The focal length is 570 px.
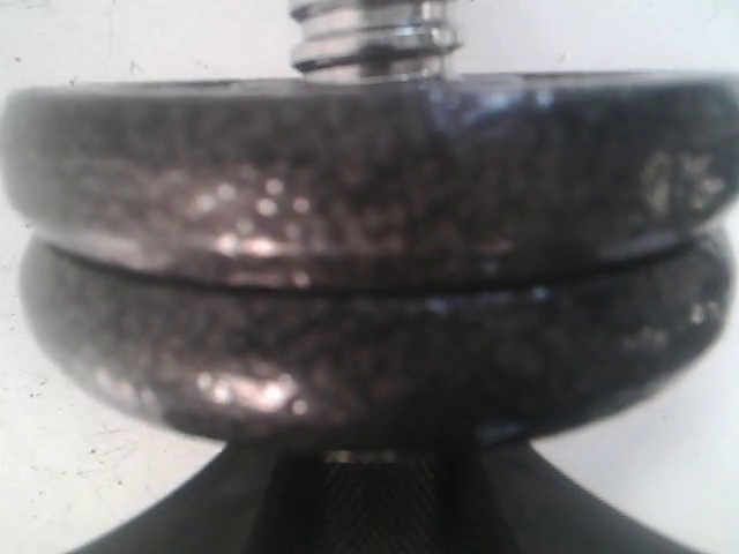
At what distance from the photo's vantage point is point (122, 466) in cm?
13.7

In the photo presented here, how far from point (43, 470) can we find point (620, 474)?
179mm

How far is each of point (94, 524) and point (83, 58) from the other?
0.108 meters

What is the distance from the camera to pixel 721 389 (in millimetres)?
212

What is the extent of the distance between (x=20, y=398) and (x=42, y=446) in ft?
0.040

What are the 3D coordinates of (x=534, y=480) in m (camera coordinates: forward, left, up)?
(0.070, -0.020, -0.028)

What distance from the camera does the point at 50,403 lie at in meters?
0.130

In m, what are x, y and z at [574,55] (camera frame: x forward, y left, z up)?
(0.171, -0.062, 0.058)

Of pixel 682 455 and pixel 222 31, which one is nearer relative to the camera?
pixel 222 31

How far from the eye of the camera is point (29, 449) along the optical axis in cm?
12.9

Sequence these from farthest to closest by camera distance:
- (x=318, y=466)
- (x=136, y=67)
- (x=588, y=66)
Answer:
(x=588, y=66) > (x=136, y=67) > (x=318, y=466)

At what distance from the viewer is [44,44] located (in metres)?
0.124

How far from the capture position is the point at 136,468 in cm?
13.8

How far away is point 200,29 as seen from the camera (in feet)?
0.438

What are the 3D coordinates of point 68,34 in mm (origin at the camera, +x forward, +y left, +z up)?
(125, 65, 47)

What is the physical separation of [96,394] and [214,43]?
0.277ft

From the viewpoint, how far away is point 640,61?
7.05 inches

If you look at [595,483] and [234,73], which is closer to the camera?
[234,73]

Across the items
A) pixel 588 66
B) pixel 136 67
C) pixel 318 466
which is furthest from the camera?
pixel 588 66

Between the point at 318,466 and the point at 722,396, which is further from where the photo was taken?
the point at 722,396

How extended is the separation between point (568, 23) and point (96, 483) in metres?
0.178

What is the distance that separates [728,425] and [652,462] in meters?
0.036

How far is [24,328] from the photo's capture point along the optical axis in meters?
0.127
